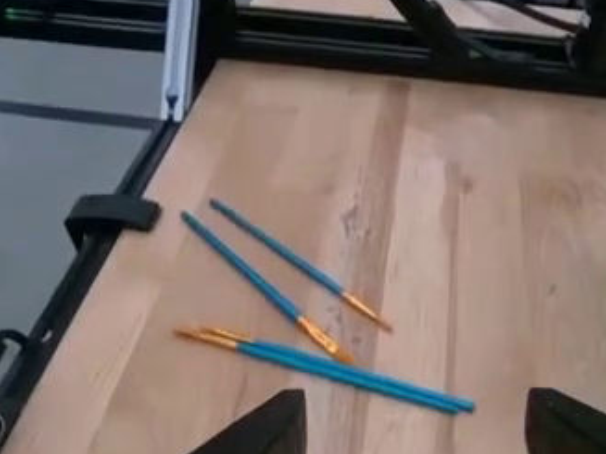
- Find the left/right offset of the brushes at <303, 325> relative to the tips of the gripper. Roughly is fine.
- Left: 4 cm
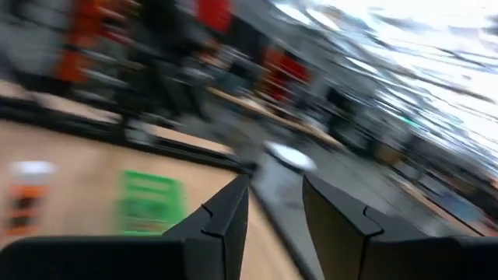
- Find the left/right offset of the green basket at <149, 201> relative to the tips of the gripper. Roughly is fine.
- Left: 21 cm
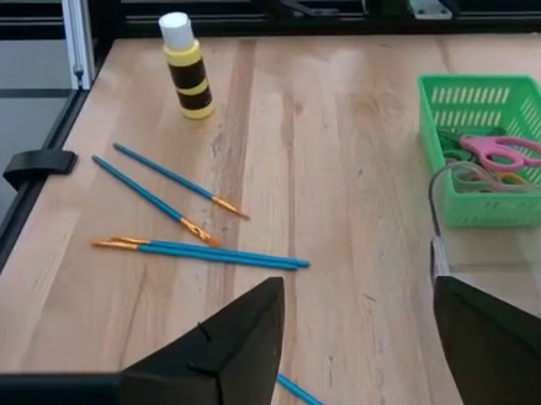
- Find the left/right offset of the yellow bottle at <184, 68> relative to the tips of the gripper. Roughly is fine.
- Left: 14 cm
